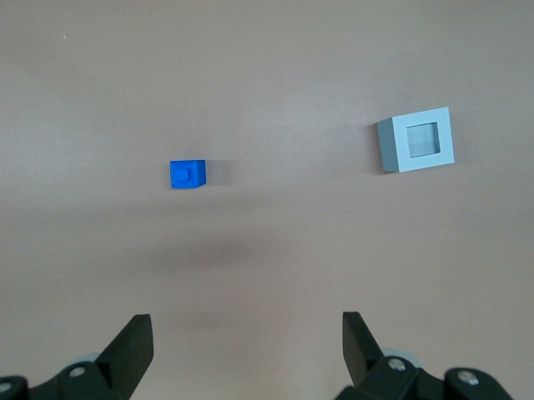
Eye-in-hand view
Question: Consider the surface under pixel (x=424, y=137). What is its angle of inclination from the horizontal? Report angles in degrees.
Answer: 3 degrees

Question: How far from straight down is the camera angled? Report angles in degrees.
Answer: 7 degrees

